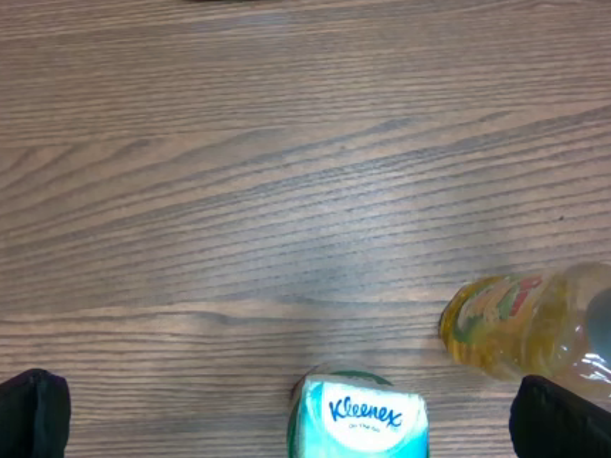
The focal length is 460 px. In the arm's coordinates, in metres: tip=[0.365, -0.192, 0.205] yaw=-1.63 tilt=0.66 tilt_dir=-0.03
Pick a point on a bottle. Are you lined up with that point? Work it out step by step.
Bottle: pixel (576, 325)
Going straight down, the gripper lands at: (286, 353)
Error right in the picture ≈ 0.104 m
Error up in the picture ≈ 0.016 m
Picture right, in the arm's axes = (cos(yaw), sin(yaw)) = (cos(-1.63), sin(-1.63)) = (-0.059, -0.998)
Picture up, in the arm's axes = (-sin(yaw), cos(yaw)) = (0.998, -0.059)
Move = error right × picture right + error up × picture up = 0.104 × (-0.059, -0.998) + 0.016 × (0.998, -0.059) = (0.010, -0.105) m
Goal = tip + move = (0.365, -0.192) + (0.010, -0.105) = (0.375, -0.297) m
Length of the move = √(0.010² + (-0.105)²) = 0.105 m
Lined up (within 0.02 m)? 0.105 ≥ 0.02, so no
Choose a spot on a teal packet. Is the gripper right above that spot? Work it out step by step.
Teal packet: pixel (359, 420)
Going straight down, the gripper lands at: (286, 353)
Error right in the picture ≈ 0.030 m
Error up in the picture ≈ -0.021 m
Picture right, in the arm's axes = (cos(yaw), sin(yaw)) = (cos(-1.63), sin(-1.63)) = (-0.059, -0.998)
Picture up, in the arm's axes = (-sin(yaw), cos(yaw)) = (0.998, -0.059)
Move = error right × picture right + error up × picture up = 0.030 × (-0.059, -0.998) + (-0.021) × (0.998, -0.059) = (-0.023, -0.029) m
Goal = tip + move = (0.365, -0.192) + (-0.023, -0.029) = (0.342, -0.221) m
Length of the move = √((-0.023)² + (-0.029)²) = 0.037 m
Lined up (within 0.02 m)? 0.037 ≥ 0.02, so no
